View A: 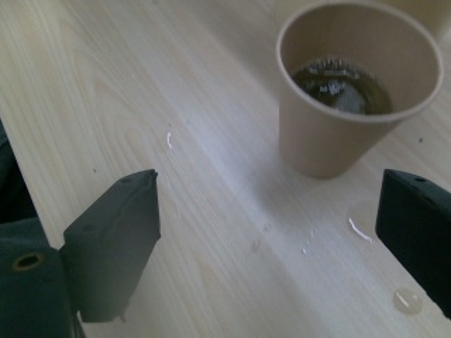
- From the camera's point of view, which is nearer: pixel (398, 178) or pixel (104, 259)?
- pixel (104, 259)
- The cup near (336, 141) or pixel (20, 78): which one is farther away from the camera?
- pixel (20, 78)
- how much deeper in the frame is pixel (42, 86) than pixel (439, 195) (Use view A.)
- 6.4 in
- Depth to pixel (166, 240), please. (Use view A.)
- 7.3 in
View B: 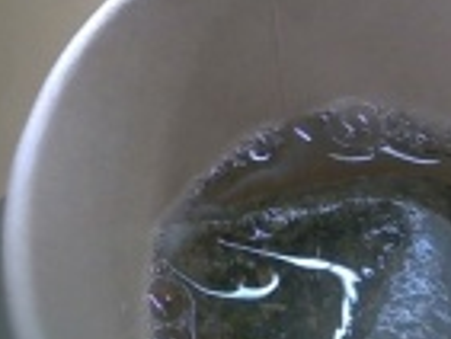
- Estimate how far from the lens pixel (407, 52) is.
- 4.5 in
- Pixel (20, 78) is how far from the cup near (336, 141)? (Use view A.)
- 9.6 in
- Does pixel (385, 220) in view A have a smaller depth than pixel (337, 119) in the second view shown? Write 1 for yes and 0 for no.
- 1
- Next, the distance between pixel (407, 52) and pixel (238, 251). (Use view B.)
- 1.8 in
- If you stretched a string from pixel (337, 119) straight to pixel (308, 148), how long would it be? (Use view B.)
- 0.3 in
